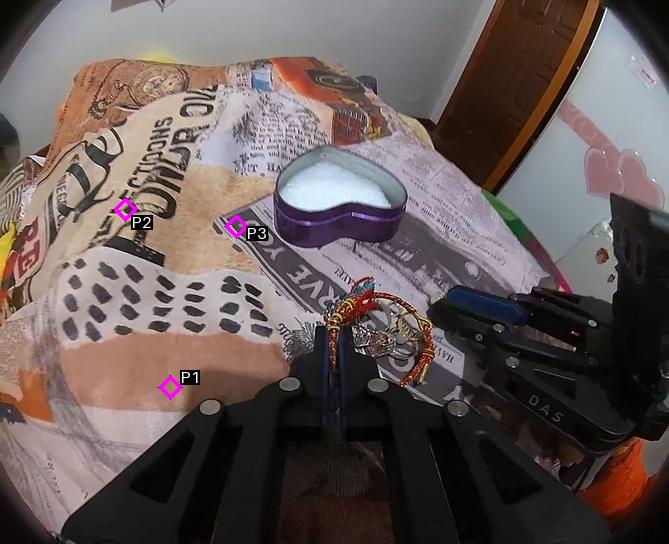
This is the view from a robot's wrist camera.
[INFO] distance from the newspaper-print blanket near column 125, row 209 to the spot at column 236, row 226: 86 mm
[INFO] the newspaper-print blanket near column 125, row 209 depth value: 122 mm
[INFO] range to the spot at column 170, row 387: 80 mm
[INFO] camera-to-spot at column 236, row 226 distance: 179 mm
